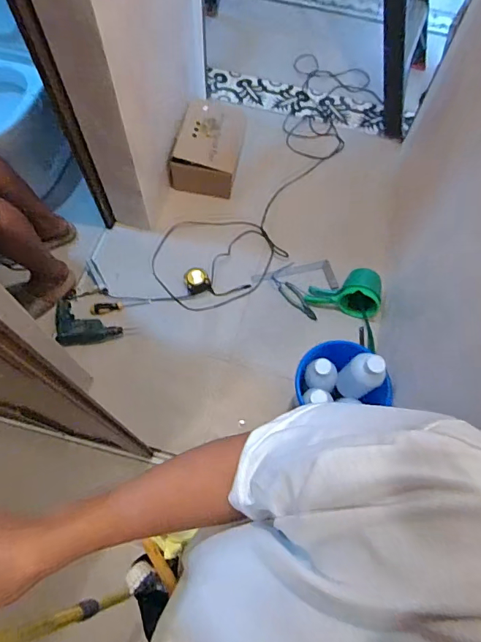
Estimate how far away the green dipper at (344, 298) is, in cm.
150.1
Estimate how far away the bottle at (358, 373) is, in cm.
115.6
